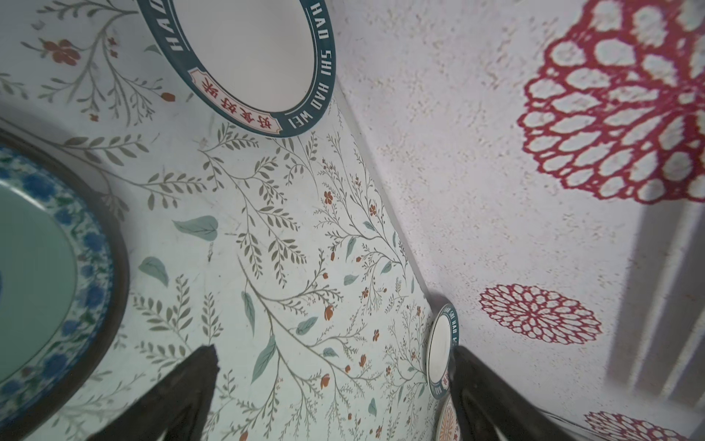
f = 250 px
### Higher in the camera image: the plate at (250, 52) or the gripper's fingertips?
the plate at (250, 52)

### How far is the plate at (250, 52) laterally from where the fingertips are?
left by 6.8cm

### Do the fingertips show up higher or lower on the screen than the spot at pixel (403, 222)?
lower

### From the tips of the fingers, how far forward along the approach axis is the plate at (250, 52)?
~19.8cm

